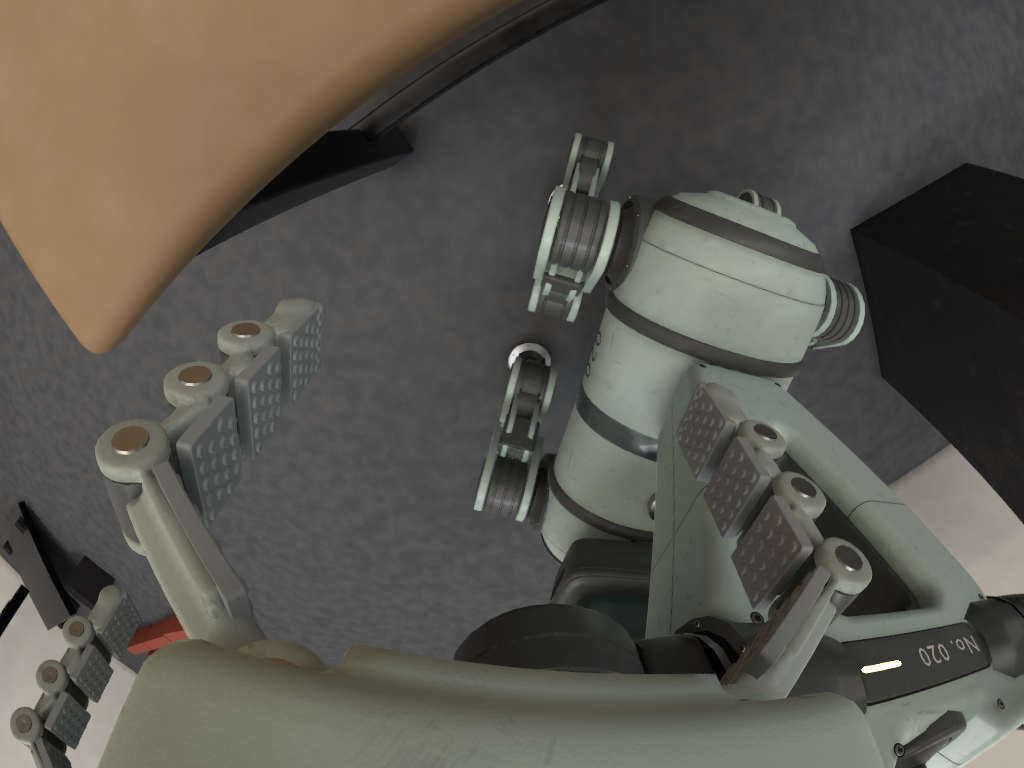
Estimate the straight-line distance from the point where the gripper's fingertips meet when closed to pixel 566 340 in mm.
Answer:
923

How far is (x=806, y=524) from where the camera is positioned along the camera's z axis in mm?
96

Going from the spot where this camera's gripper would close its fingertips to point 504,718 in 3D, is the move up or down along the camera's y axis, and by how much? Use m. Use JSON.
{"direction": "down", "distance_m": 0.033}

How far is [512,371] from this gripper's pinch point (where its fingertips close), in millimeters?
599

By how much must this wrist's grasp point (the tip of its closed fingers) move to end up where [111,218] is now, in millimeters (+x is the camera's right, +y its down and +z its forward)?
(-189, -75, 24)

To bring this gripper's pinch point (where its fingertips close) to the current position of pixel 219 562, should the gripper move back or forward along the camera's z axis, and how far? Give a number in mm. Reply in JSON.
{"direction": "back", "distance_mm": 91}

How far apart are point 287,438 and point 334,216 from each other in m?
0.59

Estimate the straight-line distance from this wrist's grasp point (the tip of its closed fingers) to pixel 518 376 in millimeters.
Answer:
600

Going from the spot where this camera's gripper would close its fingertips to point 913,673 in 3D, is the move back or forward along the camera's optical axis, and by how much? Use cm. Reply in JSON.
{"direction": "forward", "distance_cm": 2.5}

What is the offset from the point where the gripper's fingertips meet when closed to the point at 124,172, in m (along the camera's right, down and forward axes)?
(-0.175, -0.093, 0.014)

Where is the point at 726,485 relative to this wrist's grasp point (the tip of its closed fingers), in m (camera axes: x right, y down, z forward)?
(0.058, 0.030, -0.026)

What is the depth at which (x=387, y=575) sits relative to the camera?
145.5 cm

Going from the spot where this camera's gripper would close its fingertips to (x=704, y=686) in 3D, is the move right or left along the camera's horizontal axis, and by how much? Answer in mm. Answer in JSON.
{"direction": "right", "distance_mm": 23}

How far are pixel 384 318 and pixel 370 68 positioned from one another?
907 millimetres

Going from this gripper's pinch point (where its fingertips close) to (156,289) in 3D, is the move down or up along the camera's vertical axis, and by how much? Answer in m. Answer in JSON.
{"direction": "up", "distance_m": 0.044}

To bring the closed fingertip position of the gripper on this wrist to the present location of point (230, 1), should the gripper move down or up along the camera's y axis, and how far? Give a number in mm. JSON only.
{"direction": "up", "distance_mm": 147}

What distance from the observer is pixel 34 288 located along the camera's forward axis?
0.96 m

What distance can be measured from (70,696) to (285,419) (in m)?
1.14

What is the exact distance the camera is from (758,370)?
48.7cm

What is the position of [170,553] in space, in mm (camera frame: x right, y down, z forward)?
(-52, 26, 61)
